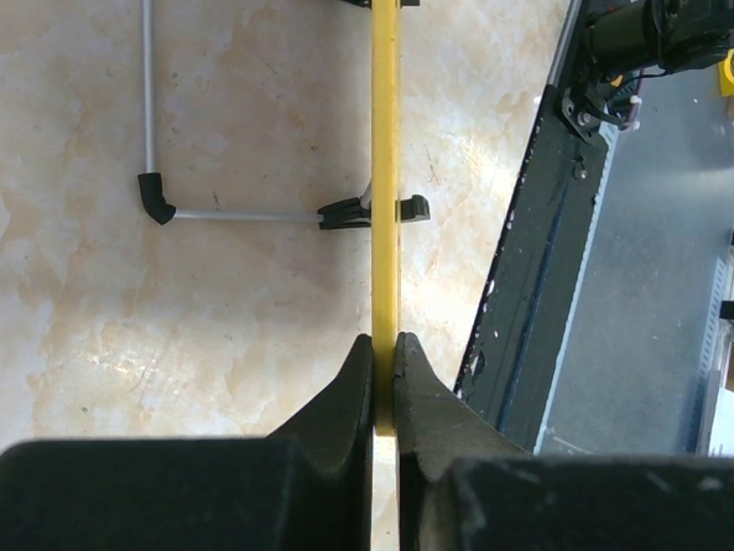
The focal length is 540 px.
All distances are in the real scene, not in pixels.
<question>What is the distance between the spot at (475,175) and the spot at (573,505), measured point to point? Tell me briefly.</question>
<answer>Estimated: 41.6 centimetres.</answer>
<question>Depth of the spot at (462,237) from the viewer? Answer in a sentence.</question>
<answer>I'd say 42.0 centimetres.</answer>
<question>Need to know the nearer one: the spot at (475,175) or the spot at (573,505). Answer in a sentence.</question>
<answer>The spot at (573,505) is closest.</answer>
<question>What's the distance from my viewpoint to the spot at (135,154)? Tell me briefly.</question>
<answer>26.6 centimetres or so.</answer>
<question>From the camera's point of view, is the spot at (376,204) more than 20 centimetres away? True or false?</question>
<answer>False.</answer>
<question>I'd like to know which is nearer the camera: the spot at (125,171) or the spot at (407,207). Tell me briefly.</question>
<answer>The spot at (125,171), I think.</answer>
